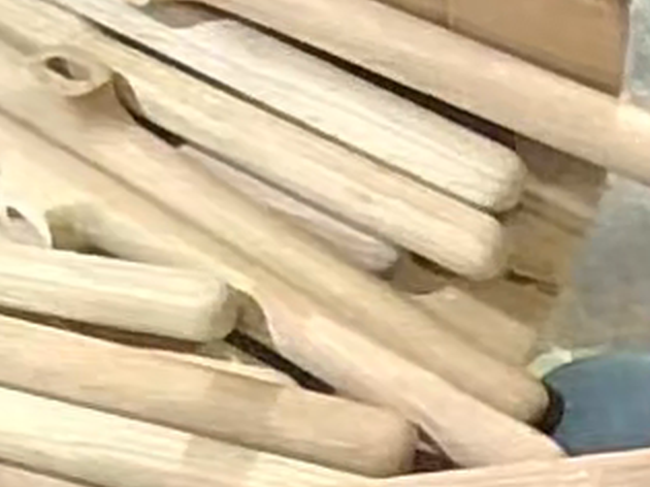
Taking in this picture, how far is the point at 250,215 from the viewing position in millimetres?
640

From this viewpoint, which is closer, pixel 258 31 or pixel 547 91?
pixel 547 91

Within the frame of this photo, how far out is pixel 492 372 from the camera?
598 mm

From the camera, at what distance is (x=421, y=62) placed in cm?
59.0

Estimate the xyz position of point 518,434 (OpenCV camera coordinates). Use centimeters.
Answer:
(8.4, 8.2, 56.5)

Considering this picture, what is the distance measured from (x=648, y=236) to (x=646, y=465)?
39.4 centimetres

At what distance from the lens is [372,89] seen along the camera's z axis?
607 mm

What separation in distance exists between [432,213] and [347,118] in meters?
0.062

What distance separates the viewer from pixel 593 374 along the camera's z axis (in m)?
0.609

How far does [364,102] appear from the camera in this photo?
1.992 ft

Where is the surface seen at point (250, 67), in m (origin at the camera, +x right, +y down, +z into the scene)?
(-0.034, -0.083, 0.630)

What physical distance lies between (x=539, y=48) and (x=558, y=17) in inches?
1.02

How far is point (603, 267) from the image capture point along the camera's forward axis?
0.846m

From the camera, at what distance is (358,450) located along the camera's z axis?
559mm

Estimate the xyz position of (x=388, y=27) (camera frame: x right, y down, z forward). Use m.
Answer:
(0.029, -0.097, 0.596)

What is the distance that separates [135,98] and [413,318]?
17.2cm

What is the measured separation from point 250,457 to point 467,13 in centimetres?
21.5

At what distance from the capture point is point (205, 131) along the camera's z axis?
63.8cm

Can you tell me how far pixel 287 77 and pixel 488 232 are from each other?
12.1cm
